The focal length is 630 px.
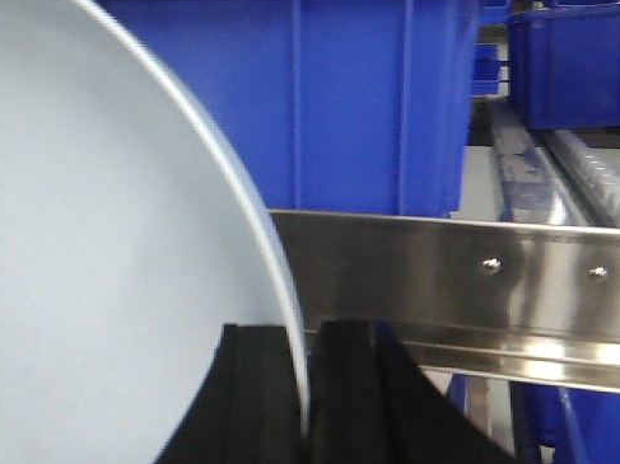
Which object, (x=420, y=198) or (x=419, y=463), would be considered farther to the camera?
(x=420, y=198)

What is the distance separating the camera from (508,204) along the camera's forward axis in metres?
0.499

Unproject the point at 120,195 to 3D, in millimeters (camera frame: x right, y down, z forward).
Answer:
(-40, -8, 133)

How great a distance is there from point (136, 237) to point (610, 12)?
93.3 centimetres

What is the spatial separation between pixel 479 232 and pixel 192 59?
20.3 centimetres

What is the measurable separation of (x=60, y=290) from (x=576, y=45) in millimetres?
925

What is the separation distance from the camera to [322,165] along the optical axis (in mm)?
390

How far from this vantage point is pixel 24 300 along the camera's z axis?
15.0 centimetres

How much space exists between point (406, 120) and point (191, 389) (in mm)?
261

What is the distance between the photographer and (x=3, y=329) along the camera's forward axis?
15.4 cm

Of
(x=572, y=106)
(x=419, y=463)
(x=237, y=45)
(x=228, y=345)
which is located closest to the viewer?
(x=419, y=463)

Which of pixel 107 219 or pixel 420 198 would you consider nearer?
pixel 107 219

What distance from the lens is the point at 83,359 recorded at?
150 mm

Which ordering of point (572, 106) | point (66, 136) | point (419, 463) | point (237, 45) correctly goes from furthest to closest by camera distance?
point (572, 106), point (237, 45), point (66, 136), point (419, 463)

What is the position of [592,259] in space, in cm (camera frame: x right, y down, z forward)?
(16.3, 1.6, 37.1)

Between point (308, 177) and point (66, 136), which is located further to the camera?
point (308, 177)

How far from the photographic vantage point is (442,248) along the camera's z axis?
379mm

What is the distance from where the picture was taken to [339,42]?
1.174 feet

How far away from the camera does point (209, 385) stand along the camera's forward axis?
0.093 m

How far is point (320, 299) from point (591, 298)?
160 millimetres

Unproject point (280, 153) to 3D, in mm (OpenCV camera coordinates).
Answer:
(-18, -50, 393)

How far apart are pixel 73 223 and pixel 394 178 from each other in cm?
26.7

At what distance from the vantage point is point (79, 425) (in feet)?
0.506
